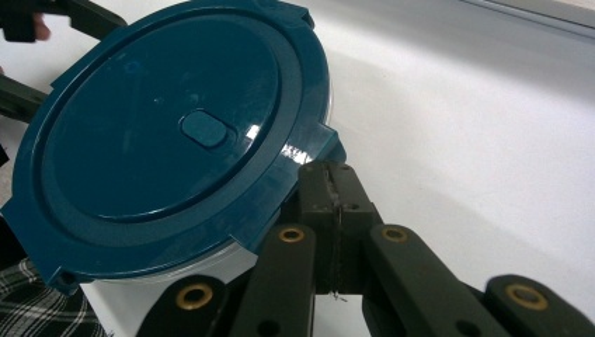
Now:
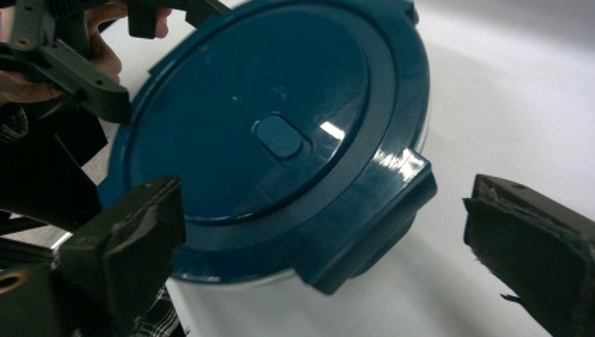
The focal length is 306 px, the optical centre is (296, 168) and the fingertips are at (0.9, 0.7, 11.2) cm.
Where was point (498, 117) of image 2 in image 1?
[389, 110]
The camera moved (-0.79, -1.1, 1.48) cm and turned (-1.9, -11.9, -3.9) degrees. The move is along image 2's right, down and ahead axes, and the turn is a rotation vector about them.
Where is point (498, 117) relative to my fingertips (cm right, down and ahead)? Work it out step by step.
Same point in image 1: (389, 110)
Lens distortion: small, but the point shifts too little to triangulate reliably
Depth by eye ≈ 15.8 cm
Right of the camera = (x − centre x) × depth / focal length = (498 − 296) × 15.8 / 306 = 10.4 cm
Down from the camera = (y − centre y) × depth / focal length = (117 − 168) × 15.8 / 306 = -2.6 cm
Offset = (right, down, depth) − fingertips = (10.4, -2.6, 15.8) − (0.9, 0.7, 11.2) = (9.5, -3.3, 4.6) cm
If I closed now, would that point be between the fingertips? no
